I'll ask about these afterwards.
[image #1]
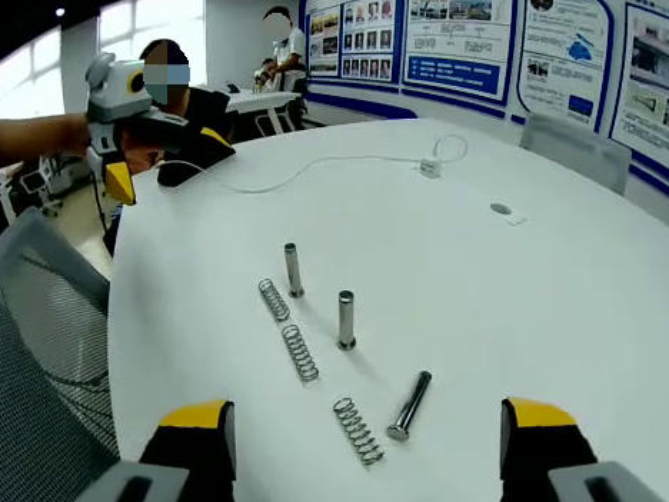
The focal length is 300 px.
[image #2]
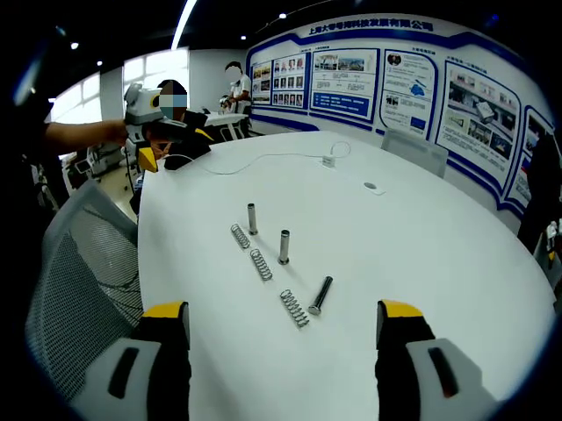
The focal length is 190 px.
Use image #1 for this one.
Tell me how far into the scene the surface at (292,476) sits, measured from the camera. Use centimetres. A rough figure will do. Close to 16 cm.
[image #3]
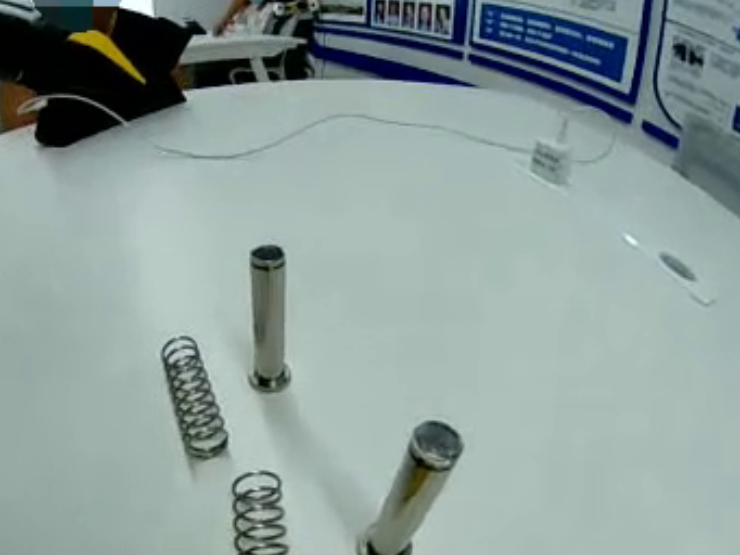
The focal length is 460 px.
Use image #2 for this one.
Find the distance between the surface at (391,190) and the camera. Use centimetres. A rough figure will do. Roughly 49 cm.
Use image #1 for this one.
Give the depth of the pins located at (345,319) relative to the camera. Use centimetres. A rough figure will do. Around 23 cm.
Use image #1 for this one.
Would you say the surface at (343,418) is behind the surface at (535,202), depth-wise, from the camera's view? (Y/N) N
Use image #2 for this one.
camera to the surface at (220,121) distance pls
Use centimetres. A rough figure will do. Approximately 195 cm.
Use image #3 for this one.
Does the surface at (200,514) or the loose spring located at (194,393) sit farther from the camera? My answer is the loose spring located at (194,393).
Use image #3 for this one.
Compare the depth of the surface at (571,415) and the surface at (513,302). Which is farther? The surface at (513,302), by depth.
